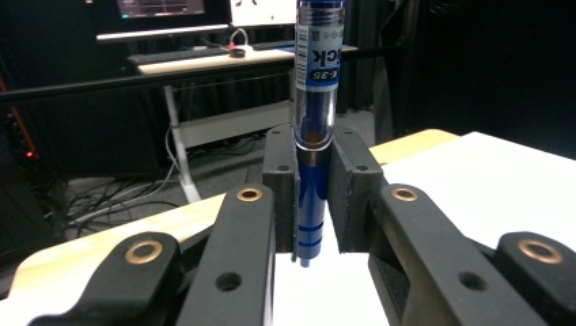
1. How far off is the slim blue plastic ballpoint pen located at 314,129 from the surface at 26,159? Answer in cm.
201.9
2. Between the surface at 27,304 and the surface at 315,143, what's the distance? Answer in cm.
37.1
3. So how far is the surface at 322,300 from the surface at 489,27? Answer in cm.
125.0
4. Find the distance between the slim blue plastic ballpoint pen located at 314,129 and the camera. Answer in cm.
7.9
5. Which is further into the scene, the surface at 27,304 or the surface at 315,143?
surface at 27,304
6. Depth to the surface at 489,27, please. Answer in cm.
108.4
